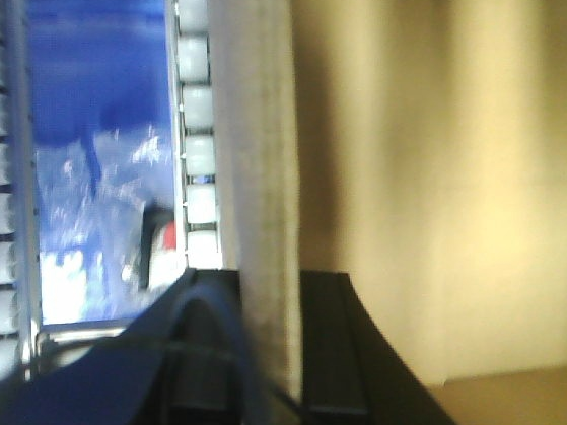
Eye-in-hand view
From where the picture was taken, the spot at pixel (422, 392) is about eight centimetres away.
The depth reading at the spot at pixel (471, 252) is thirty-four centimetres.
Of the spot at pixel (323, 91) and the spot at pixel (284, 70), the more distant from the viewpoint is the spot at pixel (323, 91).
